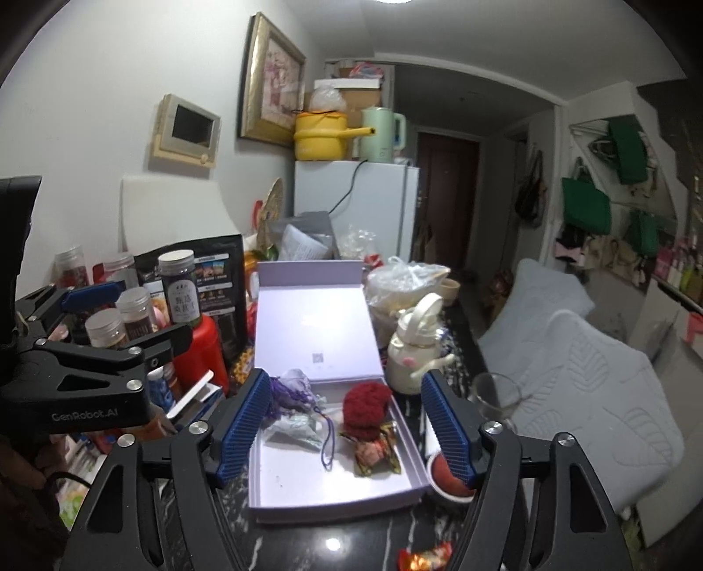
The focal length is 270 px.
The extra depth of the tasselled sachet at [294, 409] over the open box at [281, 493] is 9.2 cm.
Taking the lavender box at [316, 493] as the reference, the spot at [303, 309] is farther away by 23.0 cm.
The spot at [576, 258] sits 132.1 cm from the camera.
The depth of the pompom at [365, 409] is 34.6 cm.
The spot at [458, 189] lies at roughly 337.2 cm from the camera.
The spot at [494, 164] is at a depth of 278.7 cm.
